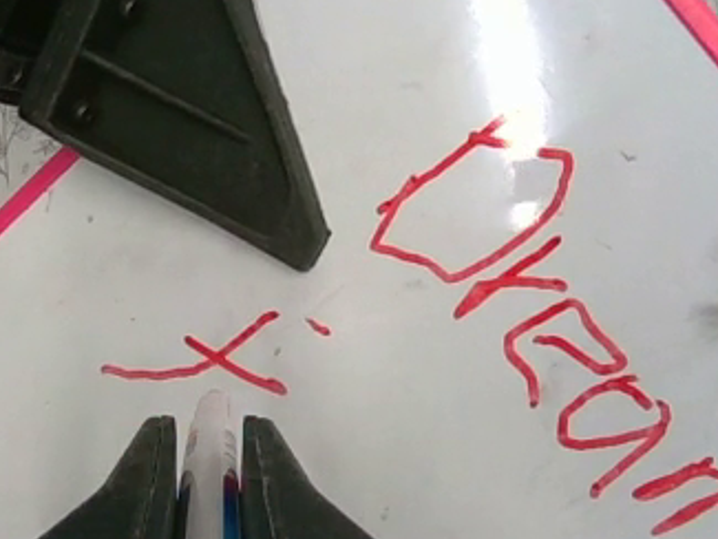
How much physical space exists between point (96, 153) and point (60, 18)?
0.035m

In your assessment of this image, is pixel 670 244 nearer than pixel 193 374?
Yes

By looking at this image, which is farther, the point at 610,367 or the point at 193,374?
the point at 193,374

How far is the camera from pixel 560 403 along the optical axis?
0.227m

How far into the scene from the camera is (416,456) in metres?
0.234

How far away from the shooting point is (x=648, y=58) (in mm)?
218

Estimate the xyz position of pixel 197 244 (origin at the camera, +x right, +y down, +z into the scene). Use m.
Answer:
(-0.046, -0.007, 0.242)

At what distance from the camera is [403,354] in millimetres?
234

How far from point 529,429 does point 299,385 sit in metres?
0.061

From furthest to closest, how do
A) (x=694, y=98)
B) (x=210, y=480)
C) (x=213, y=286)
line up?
1. (x=213, y=286)
2. (x=694, y=98)
3. (x=210, y=480)

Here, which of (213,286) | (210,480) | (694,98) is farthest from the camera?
(213,286)

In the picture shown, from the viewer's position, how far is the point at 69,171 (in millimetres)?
246

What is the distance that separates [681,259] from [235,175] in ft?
0.362

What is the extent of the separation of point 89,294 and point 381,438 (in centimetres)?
9.4

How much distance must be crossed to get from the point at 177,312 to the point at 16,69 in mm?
79

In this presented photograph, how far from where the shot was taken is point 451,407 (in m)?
0.232

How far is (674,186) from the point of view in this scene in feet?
0.719

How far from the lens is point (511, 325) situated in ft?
0.748

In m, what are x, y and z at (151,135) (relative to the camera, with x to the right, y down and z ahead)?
(-0.055, -0.035, 0.227)

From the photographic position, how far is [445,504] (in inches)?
9.16

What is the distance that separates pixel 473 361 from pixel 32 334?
0.428ft

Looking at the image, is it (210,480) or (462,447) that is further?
(462,447)

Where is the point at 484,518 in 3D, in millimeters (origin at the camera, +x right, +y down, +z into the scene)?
(32, 65, 231)
